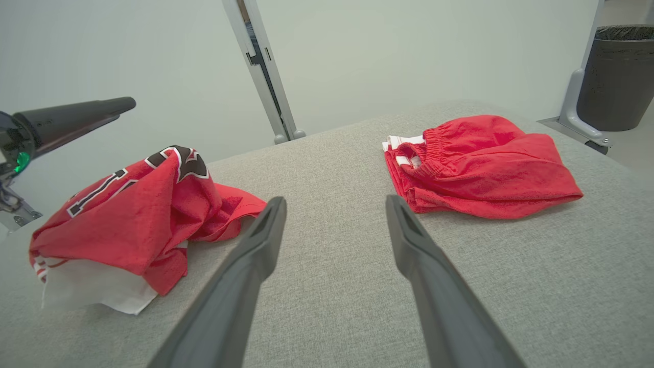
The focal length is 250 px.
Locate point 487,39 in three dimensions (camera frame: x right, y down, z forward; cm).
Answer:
(48.6, -43.3, 74.3)

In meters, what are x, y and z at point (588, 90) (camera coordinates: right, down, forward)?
(0.867, -0.305, 0.790)

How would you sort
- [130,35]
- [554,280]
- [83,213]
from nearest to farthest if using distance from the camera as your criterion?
[554,280]
[83,213]
[130,35]

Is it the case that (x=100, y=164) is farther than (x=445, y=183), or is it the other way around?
(x=100, y=164)

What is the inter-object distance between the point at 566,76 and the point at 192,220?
116.7cm

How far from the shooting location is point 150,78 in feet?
2.38

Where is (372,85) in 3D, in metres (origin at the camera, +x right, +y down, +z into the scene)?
(0.148, -0.310, 0.806)

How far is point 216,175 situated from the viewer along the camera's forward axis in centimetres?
44.5

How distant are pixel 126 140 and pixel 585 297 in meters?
1.09

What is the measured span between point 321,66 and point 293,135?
0.24m

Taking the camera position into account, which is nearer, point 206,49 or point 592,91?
point 206,49

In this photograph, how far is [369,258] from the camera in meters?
0.24

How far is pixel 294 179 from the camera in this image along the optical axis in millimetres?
371

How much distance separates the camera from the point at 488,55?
2.526ft

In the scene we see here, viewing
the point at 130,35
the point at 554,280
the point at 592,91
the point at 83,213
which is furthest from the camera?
the point at 592,91

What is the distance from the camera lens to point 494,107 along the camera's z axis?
0.46 metres

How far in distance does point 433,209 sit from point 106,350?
1.143 feet

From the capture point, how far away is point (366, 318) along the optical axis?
0.20 metres

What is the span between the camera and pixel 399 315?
0.20 meters

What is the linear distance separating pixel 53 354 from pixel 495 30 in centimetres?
111.6

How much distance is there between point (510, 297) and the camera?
19.3 cm

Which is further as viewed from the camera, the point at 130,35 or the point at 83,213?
the point at 130,35

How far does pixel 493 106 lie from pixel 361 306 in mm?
449
